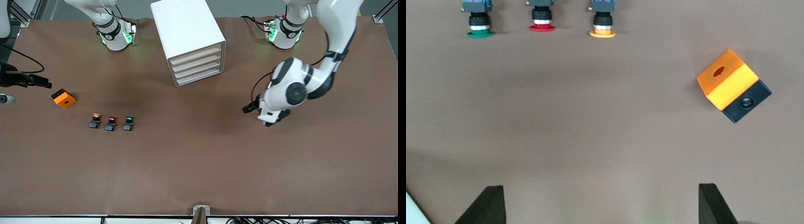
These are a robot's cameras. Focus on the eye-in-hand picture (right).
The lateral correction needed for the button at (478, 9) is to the left.
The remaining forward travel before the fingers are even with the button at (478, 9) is 0.328m.
